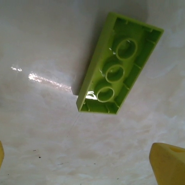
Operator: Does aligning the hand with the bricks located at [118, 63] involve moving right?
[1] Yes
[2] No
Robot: 1
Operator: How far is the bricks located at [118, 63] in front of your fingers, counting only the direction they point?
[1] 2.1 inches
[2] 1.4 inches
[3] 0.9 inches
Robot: 3
